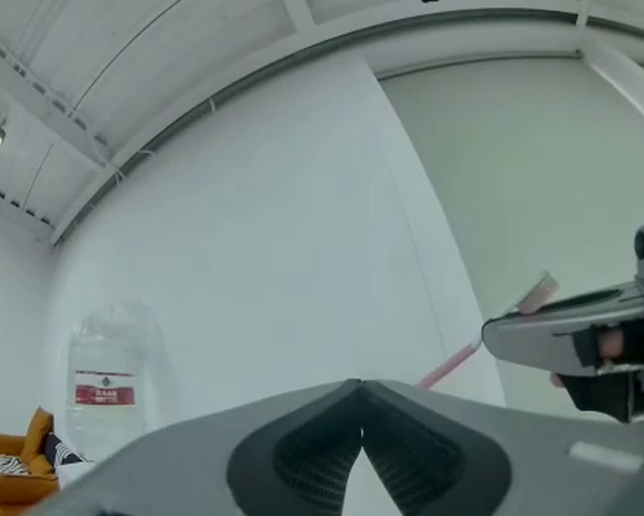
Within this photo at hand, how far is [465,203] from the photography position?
0.705m

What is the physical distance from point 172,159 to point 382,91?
132.3 centimetres

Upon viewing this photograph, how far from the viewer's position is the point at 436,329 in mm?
426

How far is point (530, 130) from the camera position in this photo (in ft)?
2.342

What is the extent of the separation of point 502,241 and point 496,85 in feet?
3.296

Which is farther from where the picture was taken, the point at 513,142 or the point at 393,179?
the point at 513,142

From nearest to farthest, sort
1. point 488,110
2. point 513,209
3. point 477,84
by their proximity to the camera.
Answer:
point 513,209 < point 488,110 < point 477,84

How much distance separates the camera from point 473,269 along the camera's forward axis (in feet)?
1.998

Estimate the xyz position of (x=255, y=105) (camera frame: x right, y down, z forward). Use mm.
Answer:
(-398, -863, 1210)

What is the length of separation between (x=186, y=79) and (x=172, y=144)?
470 millimetres

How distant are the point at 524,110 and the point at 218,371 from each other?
1627mm

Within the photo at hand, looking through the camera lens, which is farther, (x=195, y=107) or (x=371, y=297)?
(x=195, y=107)

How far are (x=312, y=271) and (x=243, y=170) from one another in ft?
1.965

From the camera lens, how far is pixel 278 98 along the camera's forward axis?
1143 mm

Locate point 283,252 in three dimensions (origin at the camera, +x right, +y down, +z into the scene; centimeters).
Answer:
(-11.0, -1.6, 66.7)

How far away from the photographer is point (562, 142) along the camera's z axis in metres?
0.633

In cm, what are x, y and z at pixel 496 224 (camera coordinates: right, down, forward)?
(56.7, -11.7, 63.3)

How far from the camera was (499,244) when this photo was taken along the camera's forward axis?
60.5cm

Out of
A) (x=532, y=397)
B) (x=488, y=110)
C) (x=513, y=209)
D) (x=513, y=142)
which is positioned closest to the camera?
(x=532, y=397)

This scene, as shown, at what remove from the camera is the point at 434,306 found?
447 mm

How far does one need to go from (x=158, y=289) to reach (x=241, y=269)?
1.470ft

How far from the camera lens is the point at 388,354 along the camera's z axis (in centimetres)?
44.7

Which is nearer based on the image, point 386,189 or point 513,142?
point 386,189
